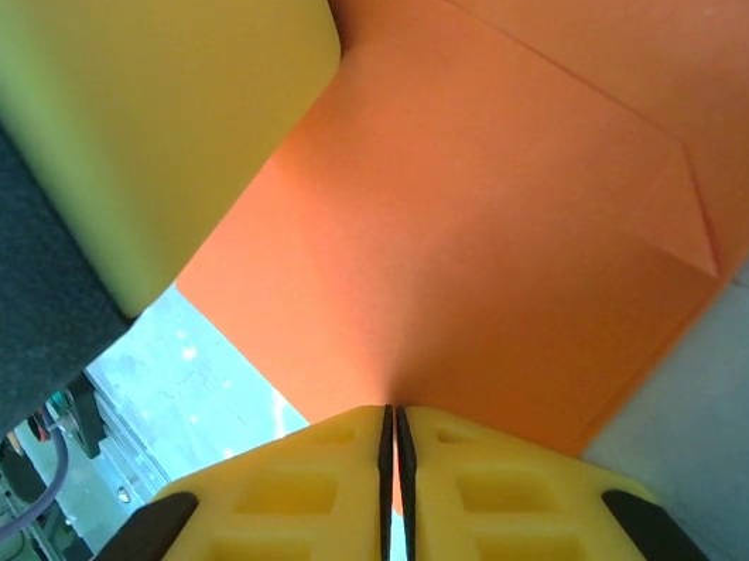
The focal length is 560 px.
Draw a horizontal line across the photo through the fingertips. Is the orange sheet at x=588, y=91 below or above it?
above

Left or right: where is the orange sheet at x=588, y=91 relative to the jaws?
right

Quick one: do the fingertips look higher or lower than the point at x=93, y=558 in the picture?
higher

